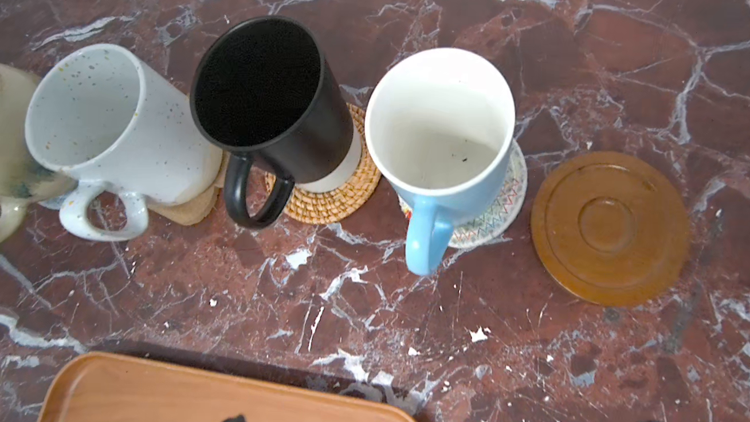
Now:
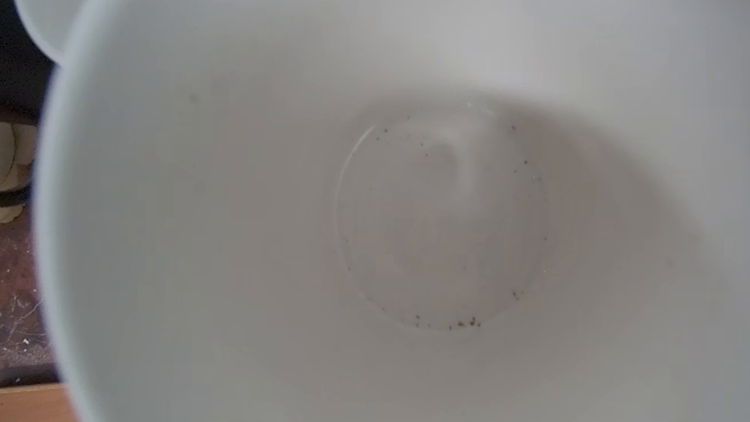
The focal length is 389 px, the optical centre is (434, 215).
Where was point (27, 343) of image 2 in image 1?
[167, 326]
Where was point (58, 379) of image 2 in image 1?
[184, 365]
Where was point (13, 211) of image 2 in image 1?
[196, 219]
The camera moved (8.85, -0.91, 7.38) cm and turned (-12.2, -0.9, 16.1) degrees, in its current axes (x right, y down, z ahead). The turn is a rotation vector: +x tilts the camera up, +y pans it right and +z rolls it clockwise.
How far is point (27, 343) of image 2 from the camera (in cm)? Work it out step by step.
Match in image 1: (167, 326)
Lens distortion: small, but non-square pixels can throw off triangulation
Estimated depth ≈ 26.9 cm
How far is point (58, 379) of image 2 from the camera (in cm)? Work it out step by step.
Match in image 1: (184, 365)
Lens distortion: small, but non-square pixels can throw off triangulation
Estimated depth ≈ 26.2 cm
